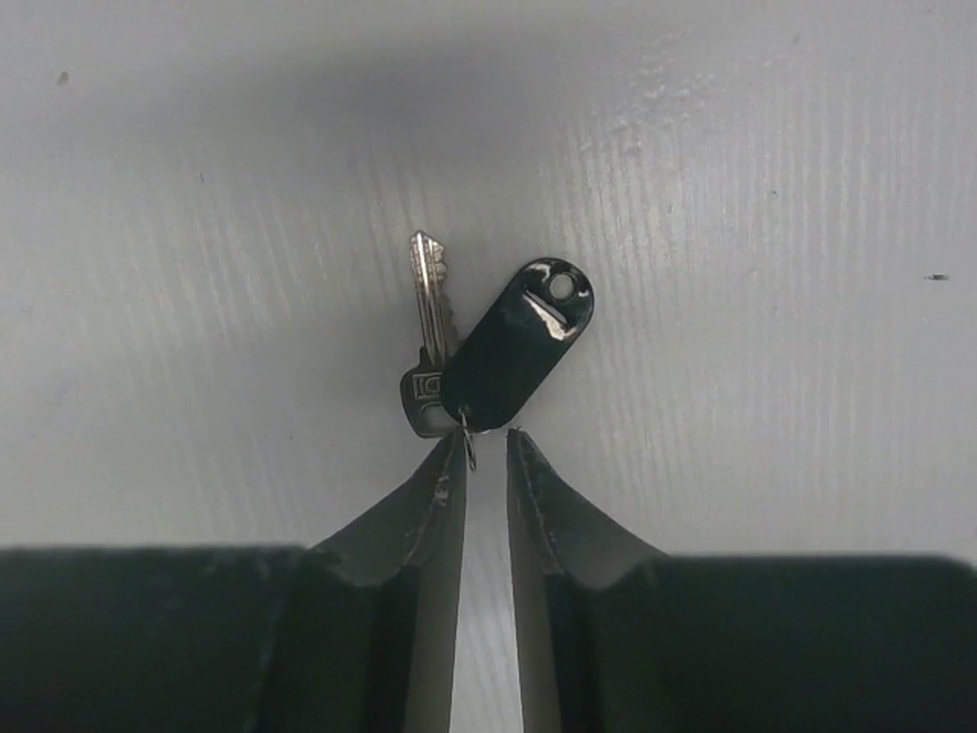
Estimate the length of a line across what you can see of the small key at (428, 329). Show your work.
Actual size ~ 5.1 cm
Endpoints: (428, 235), (428, 437)
Apparent size = 437 - 235 = 202 px
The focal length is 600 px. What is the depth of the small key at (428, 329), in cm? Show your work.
Distance = focal length * actual size / apparent size = 600 * 5.1 / 202 = 15.1 cm
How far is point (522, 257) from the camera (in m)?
0.14
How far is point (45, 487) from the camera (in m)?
0.16
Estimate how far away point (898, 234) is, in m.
0.14
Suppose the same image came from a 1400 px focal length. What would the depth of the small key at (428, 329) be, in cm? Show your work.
Distance = focal length * actual size / apparent size = 1400 * 5.1 / 202 = 35.3 cm
